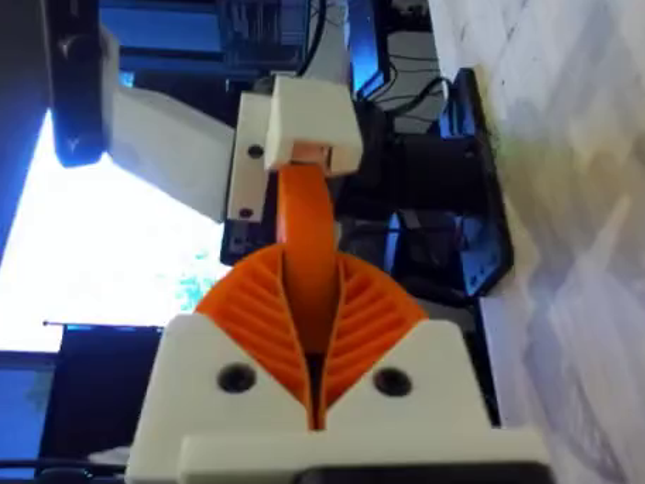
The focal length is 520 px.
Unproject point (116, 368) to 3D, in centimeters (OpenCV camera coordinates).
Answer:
(-72.6, 44.8, 179.2)

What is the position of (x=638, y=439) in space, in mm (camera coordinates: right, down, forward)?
(145, 91, 245)

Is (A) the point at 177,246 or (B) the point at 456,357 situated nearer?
(B) the point at 456,357

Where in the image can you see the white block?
(302, 126)

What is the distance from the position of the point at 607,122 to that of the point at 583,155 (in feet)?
0.082

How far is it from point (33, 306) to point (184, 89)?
2.347m

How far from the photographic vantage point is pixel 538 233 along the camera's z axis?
33.9 cm

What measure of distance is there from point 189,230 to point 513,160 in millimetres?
2354

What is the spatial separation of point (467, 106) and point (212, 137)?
247mm

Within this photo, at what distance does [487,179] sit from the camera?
0.397 m

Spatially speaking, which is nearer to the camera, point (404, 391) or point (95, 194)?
point (404, 391)

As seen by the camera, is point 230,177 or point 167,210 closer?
point 230,177

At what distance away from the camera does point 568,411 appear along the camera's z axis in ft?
0.989

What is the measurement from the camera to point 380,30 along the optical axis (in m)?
0.966

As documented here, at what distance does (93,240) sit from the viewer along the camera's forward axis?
2.460 m

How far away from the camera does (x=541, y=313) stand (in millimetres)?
334

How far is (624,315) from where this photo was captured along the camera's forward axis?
10.06 inches

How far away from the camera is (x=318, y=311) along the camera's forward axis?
0.179 metres
